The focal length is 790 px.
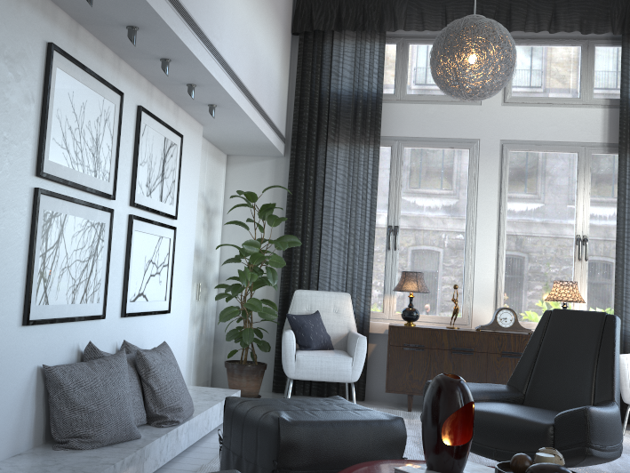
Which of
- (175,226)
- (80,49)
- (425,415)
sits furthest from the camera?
(175,226)

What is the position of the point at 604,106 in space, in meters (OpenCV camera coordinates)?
(2.22, -1.00, 6.16)

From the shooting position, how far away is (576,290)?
5.69 m

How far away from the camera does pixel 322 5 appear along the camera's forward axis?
6292mm

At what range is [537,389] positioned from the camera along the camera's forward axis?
390cm

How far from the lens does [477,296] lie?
20.2 feet

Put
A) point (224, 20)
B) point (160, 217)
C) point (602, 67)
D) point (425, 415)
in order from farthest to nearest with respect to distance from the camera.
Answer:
point (602, 67)
point (160, 217)
point (224, 20)
point (425, 415)

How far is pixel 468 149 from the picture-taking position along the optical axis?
627cm

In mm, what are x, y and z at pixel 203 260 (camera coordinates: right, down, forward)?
(-841, 178, 5926)

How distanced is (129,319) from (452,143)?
3225 millimetres

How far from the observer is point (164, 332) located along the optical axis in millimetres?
4695

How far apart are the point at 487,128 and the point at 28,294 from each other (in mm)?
4260

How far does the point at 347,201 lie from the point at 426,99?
1.04 metres

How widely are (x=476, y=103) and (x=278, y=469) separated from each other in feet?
13.7

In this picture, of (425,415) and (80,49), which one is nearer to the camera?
(425,415)

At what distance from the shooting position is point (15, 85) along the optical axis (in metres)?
2.75

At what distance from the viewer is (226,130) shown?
17.7 ft

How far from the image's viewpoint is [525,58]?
627 centimetres

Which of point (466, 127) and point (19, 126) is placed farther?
point (466, 127)

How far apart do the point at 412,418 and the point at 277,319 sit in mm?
1379

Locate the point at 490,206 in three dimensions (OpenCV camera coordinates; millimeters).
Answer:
(1364, -233, 6203)

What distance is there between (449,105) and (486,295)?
4.99ft

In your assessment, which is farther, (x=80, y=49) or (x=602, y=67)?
(x=602, y=67)
